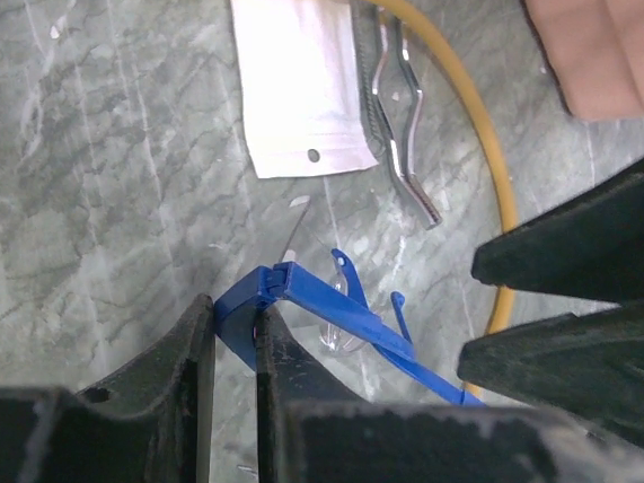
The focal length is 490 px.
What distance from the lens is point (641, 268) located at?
0.153m

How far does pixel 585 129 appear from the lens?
1.136 feet

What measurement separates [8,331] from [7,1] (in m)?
0.097

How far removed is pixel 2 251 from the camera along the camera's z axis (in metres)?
0.130

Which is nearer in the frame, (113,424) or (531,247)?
(113,424)

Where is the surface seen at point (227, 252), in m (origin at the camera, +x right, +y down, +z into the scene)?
(-0.035, 0.004, 0.176)

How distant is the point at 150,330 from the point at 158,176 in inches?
2.04

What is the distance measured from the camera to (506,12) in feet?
0.969

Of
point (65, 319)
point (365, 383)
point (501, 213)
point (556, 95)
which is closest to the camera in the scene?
point (65, 319)

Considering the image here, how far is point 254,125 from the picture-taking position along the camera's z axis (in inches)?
7.23

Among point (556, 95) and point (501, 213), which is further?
point (556, 95)

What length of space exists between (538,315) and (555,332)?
198 millimetres

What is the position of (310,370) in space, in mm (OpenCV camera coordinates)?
(-2, 24, 90)

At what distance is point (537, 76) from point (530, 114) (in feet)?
0.086

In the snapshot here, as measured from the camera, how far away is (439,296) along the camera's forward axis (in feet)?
0.811

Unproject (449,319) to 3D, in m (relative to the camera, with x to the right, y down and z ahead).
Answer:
(0.062, 0.039, 0.251)

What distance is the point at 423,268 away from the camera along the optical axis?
0.792ft

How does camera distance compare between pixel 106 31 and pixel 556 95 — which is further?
pixel 556 95

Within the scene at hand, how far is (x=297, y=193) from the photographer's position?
7.73 inches

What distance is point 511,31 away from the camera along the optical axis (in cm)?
29.8

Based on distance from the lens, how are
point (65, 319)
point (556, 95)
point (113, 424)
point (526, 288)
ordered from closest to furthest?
point (113, 424), point (65, 319), point (526, 288), point (556, 95)

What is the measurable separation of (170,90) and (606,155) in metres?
0.316

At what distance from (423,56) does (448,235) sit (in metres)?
0.089
